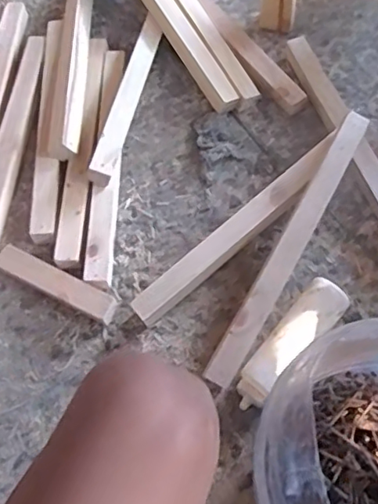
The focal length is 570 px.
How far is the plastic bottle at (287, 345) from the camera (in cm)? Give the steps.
Opposite edges: (338, 286), (239, 407)
True size ≈ 20.7 cm
Apparent size = sqrt((338 - 239)^2 + (407 - 286)^2) = 156 px
Depth = focal length * true size / apparent size = 570 * 20.7 / 156 = 75.6 cm
